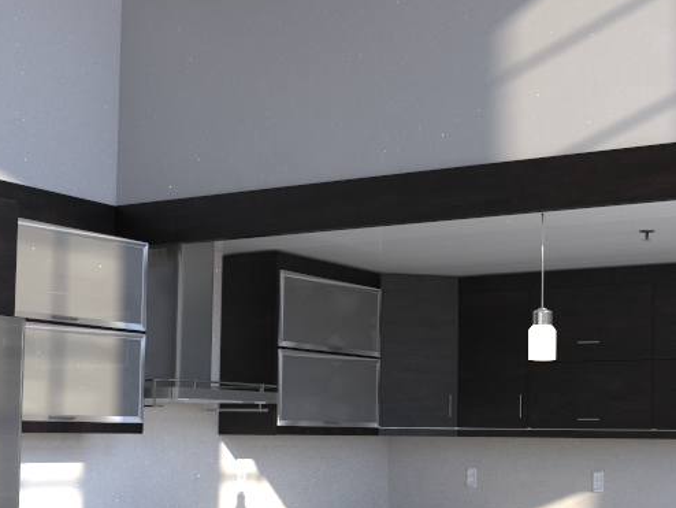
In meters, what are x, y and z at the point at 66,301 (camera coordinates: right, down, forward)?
(-1.07, 0.19, 4.94)

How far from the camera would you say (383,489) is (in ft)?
24.0

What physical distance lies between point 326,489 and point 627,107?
335 centimetres

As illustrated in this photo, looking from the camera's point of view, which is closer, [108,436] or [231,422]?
[108,436]

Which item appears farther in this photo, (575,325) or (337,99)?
(575,325)

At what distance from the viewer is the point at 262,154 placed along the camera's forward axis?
5220mm

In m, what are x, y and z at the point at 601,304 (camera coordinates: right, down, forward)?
(1.40, 0.26, 6.35)

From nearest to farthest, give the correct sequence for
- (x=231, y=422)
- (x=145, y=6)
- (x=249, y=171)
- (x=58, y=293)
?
(x=58, y=293)
(x=249, y=171)
(x=145, y=6)
(x=231, y=422)

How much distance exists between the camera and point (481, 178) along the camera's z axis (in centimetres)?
456

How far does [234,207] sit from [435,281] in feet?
6.34

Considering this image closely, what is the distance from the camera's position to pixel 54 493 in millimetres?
5267

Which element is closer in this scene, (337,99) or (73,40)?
(337,99)

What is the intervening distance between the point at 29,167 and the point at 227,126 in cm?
84

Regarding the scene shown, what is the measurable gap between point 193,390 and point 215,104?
124cm

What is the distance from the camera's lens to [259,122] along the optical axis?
5.25 m

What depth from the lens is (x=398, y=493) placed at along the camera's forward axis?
731 cm

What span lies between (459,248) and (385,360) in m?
1.10

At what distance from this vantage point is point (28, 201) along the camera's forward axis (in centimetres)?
524

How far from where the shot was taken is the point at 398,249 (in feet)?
19.7

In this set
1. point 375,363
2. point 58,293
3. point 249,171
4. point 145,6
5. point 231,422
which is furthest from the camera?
point 375,363

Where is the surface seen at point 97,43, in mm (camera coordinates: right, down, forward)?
(-1064, -935, 5674)

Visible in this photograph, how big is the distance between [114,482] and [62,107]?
167 cm

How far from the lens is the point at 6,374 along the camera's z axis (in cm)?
426
